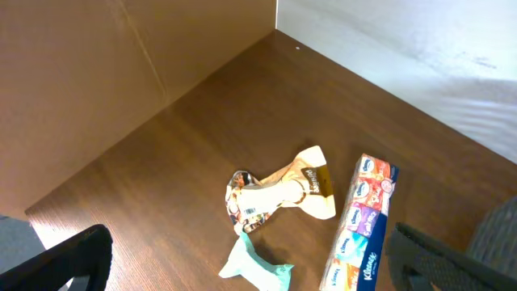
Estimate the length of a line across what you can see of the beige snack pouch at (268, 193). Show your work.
Physical size ≈ 21.5 cm
Opposite edges: (226, 202), (330, 180)
Size in pixels = √((330 − 226)² + (202 − 180)²) = 106 px
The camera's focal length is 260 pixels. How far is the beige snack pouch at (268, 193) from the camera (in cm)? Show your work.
Depth = focal length × physical size ÷ size in pixels = 260 × 21.5 ÷ 106 = 52.7 cm
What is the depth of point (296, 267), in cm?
48.1
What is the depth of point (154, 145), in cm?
62.5
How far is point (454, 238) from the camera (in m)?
0.496
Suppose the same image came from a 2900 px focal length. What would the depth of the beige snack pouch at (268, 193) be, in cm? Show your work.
Depth = focal length × physical size ÷ size in pixels = 2900 × 21.5 ÷ 106 = 588.2 cm
